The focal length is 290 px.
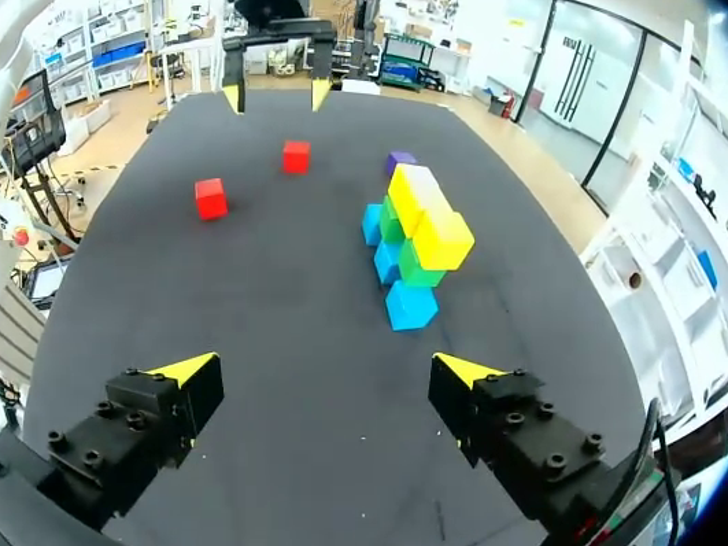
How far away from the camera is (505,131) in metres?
3.07

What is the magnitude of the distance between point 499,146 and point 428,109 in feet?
8.43

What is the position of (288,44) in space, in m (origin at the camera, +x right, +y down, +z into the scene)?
(-0.913, -2.979, 2.821)

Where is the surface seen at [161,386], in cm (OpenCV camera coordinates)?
(-5.4, 3.2, 6.1)

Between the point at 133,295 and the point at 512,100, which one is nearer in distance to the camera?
the point at 133,295

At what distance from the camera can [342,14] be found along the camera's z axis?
7.887 ft

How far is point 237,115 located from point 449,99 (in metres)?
3.94

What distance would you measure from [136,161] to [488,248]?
51.0cm

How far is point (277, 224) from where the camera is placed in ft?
0.93

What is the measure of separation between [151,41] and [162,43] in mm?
189

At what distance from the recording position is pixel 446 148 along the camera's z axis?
482mm

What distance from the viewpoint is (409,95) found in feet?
10.29

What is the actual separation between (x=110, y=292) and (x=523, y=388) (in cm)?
30.1

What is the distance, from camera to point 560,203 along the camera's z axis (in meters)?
2.17

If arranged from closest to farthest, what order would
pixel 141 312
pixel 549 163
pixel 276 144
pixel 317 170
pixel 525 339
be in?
1. pixel 141 312
2. pixel 525 339
3. pixel 317 170
4. pixel 276 144
5. pixel 549 163

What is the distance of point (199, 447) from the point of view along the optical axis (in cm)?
14.5

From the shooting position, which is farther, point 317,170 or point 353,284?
point 317,170

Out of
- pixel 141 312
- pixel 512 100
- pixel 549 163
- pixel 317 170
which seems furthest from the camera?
pixel 512 100

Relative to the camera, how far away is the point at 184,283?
21.9 cm

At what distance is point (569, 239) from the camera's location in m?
1.83

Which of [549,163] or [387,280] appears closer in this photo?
[387,280]

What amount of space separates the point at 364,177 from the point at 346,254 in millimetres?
140

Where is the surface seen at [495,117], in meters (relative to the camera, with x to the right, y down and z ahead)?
(1.956, -2.188, 3.433)
